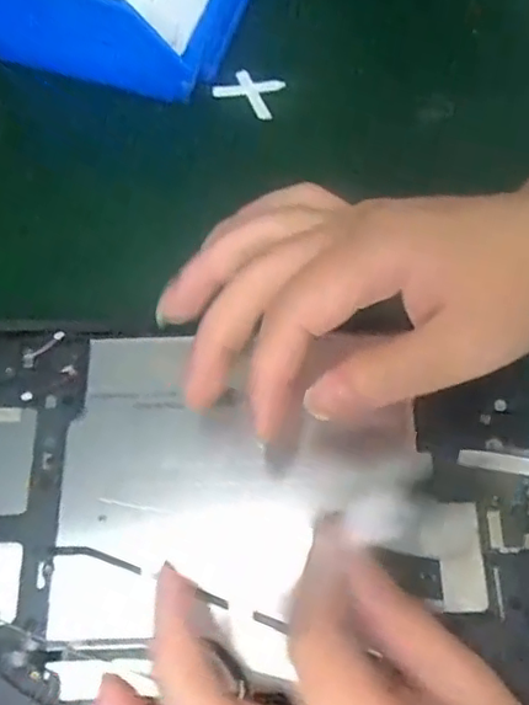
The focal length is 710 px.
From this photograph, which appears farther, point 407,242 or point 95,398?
point 95,398

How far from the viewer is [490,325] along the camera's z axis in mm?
229

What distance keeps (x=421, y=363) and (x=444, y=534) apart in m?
0.077

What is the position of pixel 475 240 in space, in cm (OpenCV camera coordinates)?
(6.9, -3.6, 22.7)

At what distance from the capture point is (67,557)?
268 mm

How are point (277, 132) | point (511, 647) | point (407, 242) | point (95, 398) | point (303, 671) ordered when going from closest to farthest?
point (303, 671)
point (407, 242)
point (511, 647)
point (95, 398)
point (277, 132)

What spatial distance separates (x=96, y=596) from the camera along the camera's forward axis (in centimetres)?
26.4

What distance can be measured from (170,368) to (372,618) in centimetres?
13.2

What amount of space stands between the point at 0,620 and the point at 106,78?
0.264 metres

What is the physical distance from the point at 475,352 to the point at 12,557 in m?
0.184

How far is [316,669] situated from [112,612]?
0.341 ft

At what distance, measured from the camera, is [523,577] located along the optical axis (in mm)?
261

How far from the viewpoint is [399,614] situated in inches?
8.34

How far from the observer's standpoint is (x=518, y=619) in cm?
25.6

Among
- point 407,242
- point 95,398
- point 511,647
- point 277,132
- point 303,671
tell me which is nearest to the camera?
point 303,671

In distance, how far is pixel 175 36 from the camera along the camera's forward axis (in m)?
0.370

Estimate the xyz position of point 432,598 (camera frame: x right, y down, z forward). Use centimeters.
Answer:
(6.1, 9.0, 26.1)

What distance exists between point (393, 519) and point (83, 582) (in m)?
0.117

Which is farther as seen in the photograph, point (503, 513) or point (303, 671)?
point (503, 513)

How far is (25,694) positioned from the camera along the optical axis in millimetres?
251

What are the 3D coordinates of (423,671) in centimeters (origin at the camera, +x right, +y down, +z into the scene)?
(4.5, 9.0, 20.3)

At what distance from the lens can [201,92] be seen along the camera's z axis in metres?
0.370

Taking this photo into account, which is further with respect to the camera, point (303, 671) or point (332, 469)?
point (332, 469)
